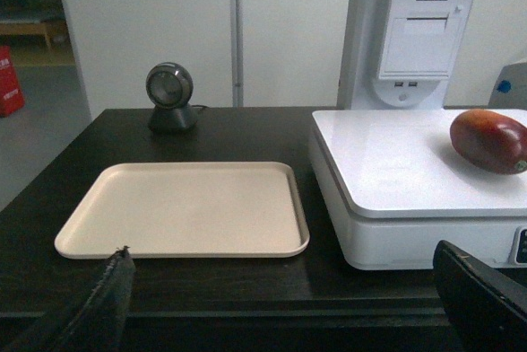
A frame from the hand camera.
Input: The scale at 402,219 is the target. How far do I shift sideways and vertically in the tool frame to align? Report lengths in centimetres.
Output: 14.2 centimetres to the right, 14.0 centimetres down
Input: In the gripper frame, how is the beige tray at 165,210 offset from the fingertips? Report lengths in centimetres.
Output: 12.2 centimetres to the left, 21.5 centimetres down, 33.2 centimetres forward
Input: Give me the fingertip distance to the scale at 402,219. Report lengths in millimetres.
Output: 288 millimetres
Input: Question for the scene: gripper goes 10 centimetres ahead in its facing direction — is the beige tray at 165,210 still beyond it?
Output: yes
